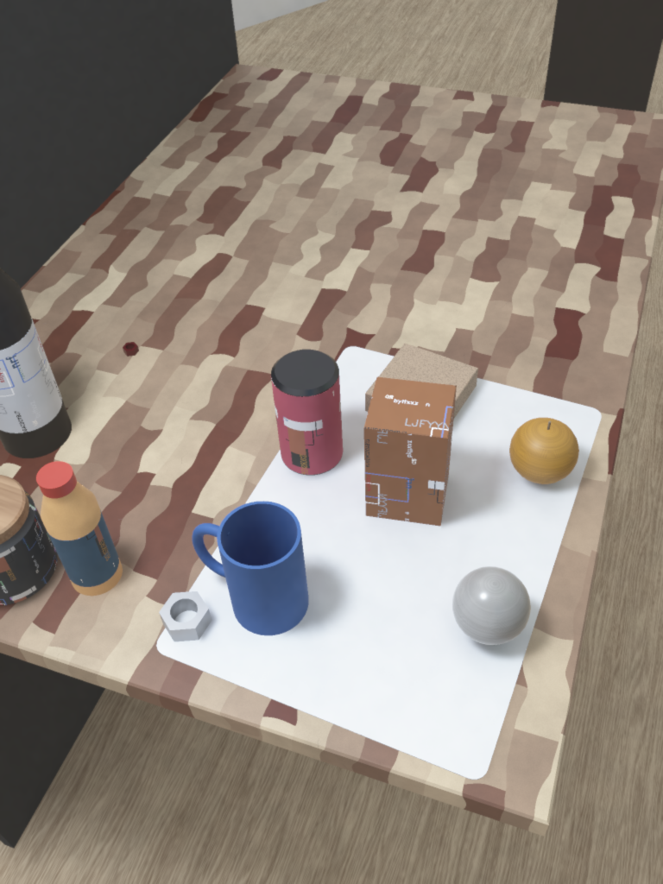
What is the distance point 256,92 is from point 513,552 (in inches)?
40.49

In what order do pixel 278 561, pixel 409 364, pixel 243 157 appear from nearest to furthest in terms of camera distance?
pixel 278 561 < pixel 409 364 < pixel 243 157

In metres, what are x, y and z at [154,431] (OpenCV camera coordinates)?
(-0.195, -0.012, 0.951)

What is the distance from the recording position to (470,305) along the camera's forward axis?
1.077m

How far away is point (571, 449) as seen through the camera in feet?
2.746

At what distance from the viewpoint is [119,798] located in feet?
4.921

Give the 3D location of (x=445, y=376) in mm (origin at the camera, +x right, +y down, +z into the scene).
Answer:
(125, -72, 948)

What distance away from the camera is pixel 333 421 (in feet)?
2.789

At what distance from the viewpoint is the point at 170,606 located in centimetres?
77.1

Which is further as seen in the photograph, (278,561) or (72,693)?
(72,693)

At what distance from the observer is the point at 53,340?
1065 millimetres

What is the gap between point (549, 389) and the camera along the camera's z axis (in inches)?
38.16

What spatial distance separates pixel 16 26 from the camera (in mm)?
1025

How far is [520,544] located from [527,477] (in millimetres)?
70

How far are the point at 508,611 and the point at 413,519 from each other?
0.162 meters

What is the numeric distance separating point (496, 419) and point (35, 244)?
65.7 centimetres

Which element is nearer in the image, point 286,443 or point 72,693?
point 286,443

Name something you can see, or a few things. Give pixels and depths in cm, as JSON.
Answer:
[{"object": "bottle", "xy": [78, 530], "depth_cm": 73.8}, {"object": "ball", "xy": [491, 605], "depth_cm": 71.1}]
